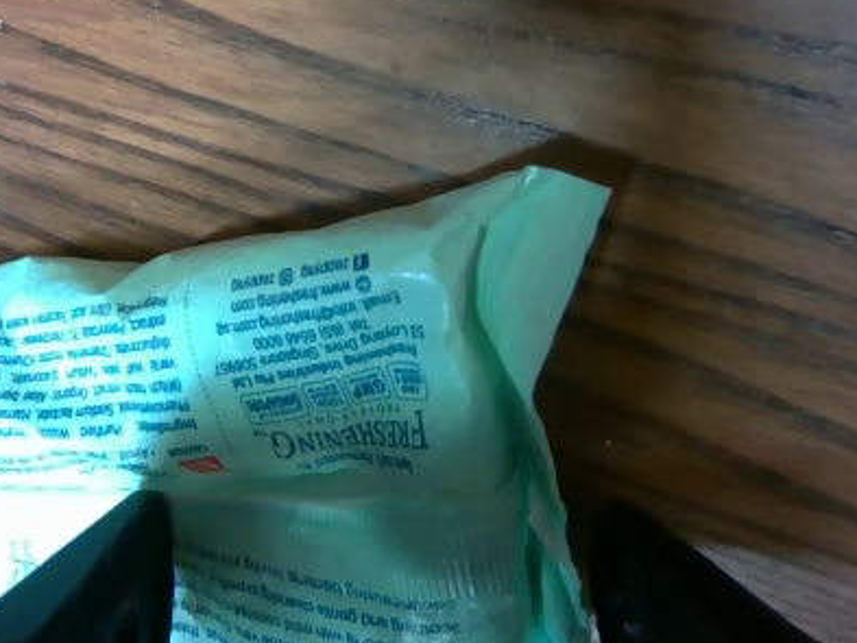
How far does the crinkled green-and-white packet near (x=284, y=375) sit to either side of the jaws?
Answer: 1.4 cm to the left
